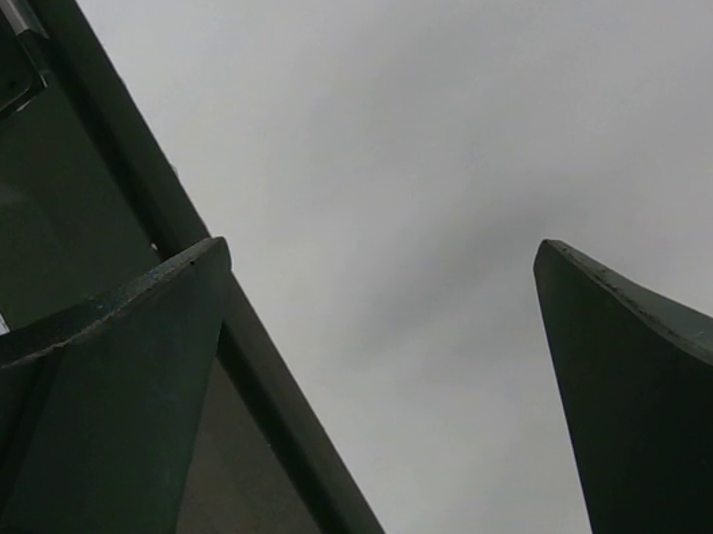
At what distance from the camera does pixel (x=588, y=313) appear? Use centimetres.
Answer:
The camera is 11.4 centimetres from pixel (x=588, y=313).
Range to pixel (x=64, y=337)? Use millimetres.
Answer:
79 millimetres.
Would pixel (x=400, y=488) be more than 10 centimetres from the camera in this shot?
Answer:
Yes
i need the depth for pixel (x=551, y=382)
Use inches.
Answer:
Somewhere near 12.4 inches.
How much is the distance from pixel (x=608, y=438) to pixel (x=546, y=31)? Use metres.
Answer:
I'd say 0.303 metres.
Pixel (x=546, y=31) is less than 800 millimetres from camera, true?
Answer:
Yes
